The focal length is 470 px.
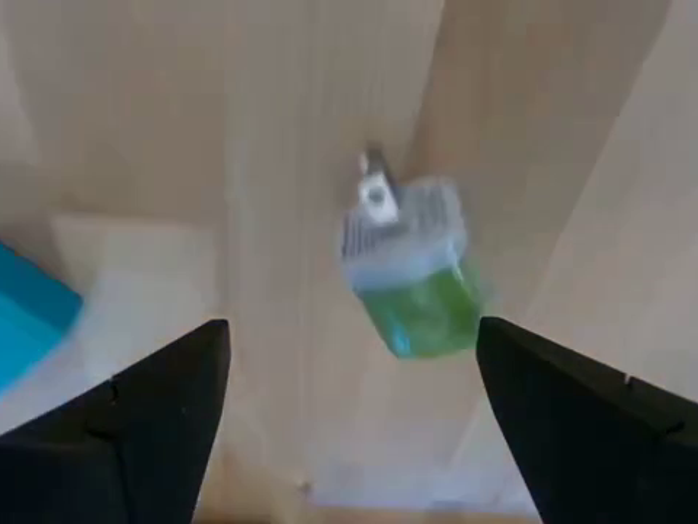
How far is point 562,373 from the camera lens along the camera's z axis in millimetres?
78

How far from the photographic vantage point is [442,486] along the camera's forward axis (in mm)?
214

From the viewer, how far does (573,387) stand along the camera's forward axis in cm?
7.5

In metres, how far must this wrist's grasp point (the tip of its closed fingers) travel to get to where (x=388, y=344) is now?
0.011

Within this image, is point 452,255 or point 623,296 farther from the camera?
point 623,296

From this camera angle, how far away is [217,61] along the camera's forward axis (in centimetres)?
10.4

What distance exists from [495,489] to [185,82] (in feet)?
0.689

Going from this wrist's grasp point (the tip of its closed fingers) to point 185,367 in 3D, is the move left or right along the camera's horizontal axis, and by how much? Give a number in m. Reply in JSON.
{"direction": "left", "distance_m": 0.030}

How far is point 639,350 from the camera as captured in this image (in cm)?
16.8

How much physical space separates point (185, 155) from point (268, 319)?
2.31 inches

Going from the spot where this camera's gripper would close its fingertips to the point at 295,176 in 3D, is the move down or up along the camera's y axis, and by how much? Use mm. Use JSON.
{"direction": "up", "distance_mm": 40}

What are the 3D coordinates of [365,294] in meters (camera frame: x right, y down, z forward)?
(0.004, 0.008, 0.111)

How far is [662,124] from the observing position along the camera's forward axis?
0.120m

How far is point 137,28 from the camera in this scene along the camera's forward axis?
0.098 m

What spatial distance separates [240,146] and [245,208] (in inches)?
0.71

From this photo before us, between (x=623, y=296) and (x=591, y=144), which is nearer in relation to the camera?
(x=591, y=144)

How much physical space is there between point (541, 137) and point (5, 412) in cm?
20.7

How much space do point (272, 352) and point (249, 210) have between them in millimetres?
55

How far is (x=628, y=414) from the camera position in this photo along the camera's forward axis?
0.214 ft

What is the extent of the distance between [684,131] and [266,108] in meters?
0.103

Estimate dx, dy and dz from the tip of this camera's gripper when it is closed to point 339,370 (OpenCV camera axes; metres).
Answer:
(-0.006, 0.020, 0.056)

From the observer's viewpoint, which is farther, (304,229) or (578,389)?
(304,229)

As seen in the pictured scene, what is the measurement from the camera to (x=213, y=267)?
5.38 inches

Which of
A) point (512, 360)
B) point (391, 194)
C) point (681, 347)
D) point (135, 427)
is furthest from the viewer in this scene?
point (681, 347)

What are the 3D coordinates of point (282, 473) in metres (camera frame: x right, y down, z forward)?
(-0.029, 0.092, 0.203)

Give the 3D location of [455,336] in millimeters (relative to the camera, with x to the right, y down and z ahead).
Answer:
(25, 18, 115)

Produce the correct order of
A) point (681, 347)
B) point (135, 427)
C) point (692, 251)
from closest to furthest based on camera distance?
point (135, 427) < point (692, 251) < point (681, 347)
